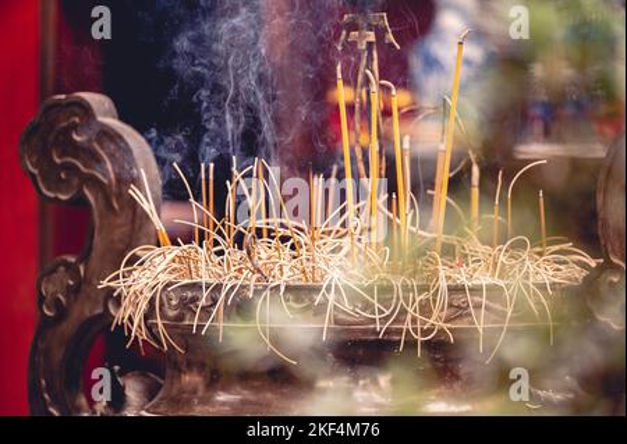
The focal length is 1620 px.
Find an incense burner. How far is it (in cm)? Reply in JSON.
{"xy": [229, 344], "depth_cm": 150.2}
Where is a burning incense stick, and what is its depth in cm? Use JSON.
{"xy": [449, 144], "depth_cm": 156.1}
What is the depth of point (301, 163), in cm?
158.2
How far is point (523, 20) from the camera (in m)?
1.57
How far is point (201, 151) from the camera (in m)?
1.59
